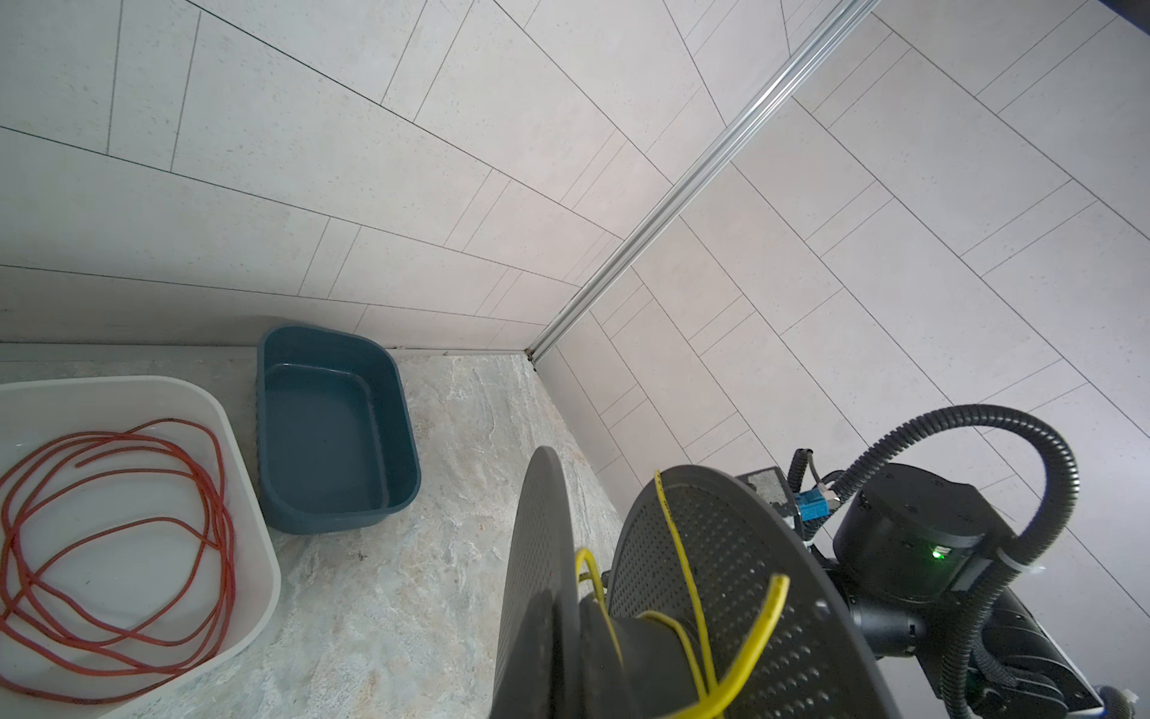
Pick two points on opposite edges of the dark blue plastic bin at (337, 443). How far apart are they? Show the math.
Actual size ≈ 24.9 cm
Edges: (334, 331), (341, 530)
Apparent size = √((341 - 334)² + (530 - 331)²) = 199 px
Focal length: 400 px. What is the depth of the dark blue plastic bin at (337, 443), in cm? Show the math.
Depth = focal length × actual size / apparent size = 400 × 24.9 / 199 = 50.1 cm
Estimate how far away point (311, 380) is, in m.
0.54
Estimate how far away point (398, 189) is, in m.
0.48
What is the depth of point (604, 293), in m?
0.91
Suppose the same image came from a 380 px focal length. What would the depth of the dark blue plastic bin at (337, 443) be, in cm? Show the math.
Depth = focal length × actual size / apparent size = 380 × 24.9 / 199 = 47.5 cm
